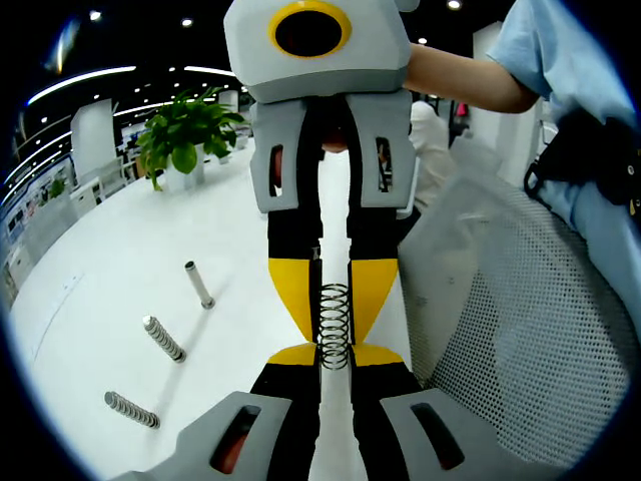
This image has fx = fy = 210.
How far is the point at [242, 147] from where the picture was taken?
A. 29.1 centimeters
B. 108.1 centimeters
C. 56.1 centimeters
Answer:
B
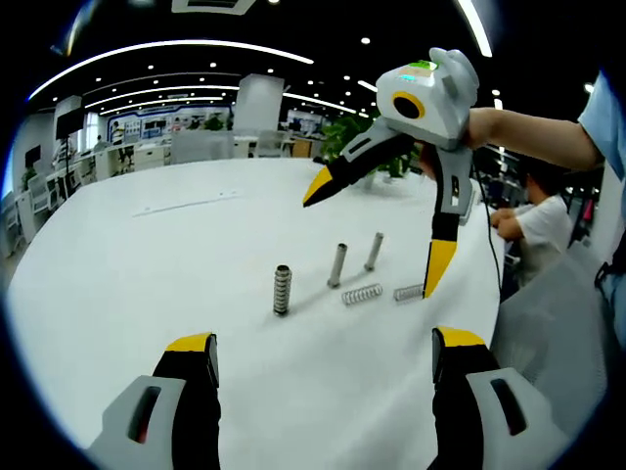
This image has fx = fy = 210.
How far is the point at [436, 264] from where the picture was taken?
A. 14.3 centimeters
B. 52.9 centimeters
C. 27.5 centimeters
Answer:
A
